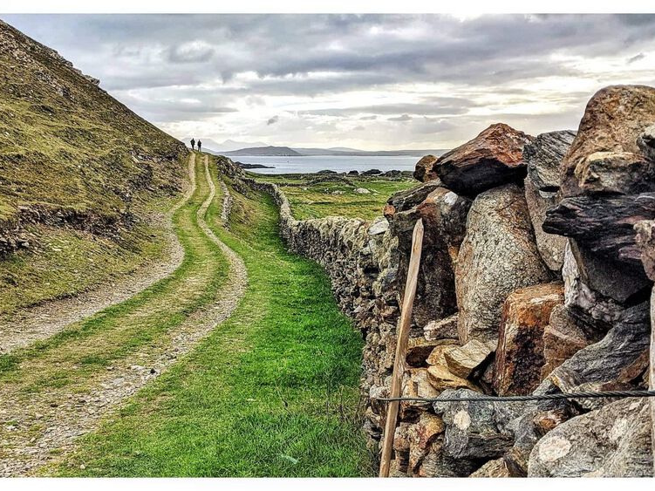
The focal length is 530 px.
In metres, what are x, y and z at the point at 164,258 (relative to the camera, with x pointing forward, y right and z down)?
(32.97, -10.20, 0.82)

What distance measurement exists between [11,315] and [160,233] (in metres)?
19.6

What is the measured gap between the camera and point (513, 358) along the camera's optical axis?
6674mm

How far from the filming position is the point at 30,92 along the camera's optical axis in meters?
57.0

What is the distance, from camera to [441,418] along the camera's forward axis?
765 centimetres

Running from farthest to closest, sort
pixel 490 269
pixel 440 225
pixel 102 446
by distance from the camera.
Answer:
pixel 102 446 → pixel 440 225 → pixel 490 269

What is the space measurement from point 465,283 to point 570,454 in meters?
3.70

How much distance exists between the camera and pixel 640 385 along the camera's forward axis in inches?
199

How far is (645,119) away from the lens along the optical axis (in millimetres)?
5679

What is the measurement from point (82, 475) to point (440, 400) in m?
8.27

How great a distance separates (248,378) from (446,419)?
970 centimetres

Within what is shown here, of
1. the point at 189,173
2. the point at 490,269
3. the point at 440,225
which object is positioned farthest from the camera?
the point at 189,173

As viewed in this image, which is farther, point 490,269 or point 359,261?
point 359,261

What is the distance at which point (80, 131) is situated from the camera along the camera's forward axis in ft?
183

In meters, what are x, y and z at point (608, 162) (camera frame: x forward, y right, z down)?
(5.21, 2.80, -0.83)

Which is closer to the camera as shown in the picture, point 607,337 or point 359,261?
point 607,337

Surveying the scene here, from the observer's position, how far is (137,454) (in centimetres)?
1144

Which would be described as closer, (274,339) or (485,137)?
(485,137)

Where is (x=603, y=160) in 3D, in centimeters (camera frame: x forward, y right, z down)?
(523, 276, -85)

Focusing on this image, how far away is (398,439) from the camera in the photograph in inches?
345

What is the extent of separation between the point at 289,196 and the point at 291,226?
3391 centimetres

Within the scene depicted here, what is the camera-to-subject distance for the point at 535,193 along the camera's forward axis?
296 inches

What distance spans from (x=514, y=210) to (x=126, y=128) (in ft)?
231
